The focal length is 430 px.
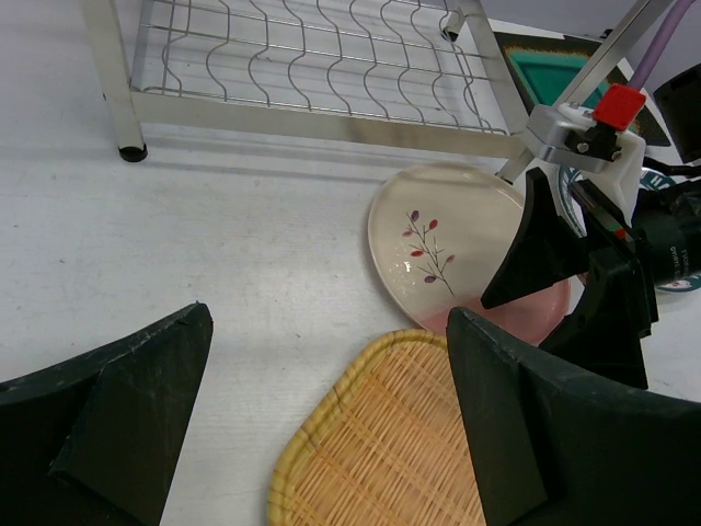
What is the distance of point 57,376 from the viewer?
84mm

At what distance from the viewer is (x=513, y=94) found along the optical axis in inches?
17.37

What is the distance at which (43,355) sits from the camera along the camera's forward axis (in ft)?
0.957

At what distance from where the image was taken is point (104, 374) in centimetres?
8.6

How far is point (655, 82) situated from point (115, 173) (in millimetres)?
809

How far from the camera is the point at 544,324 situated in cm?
39.8

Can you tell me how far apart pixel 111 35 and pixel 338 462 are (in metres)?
0.328

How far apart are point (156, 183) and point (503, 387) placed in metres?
0.358

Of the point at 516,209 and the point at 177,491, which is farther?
the point at 516,209

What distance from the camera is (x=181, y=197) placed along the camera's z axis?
0.376m

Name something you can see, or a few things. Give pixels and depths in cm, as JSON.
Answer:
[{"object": "woven plate", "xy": [405, 438], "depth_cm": 31.5}]

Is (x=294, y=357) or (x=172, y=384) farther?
(x=294, y=357)

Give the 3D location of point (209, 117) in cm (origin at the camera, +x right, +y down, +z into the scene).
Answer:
(-10.8, -12.2, 35.1)

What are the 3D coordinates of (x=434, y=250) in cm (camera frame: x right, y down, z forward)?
(8.7, -1.6, 40.6)

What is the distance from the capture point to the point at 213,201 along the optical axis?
382mm

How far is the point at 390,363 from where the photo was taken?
1.089 feet

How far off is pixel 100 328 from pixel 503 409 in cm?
30.0

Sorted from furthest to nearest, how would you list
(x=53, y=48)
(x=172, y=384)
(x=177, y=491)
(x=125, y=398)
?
(x=53, y=48), (x=177, y=491), (x=172, y=384), (x=125, y=398)
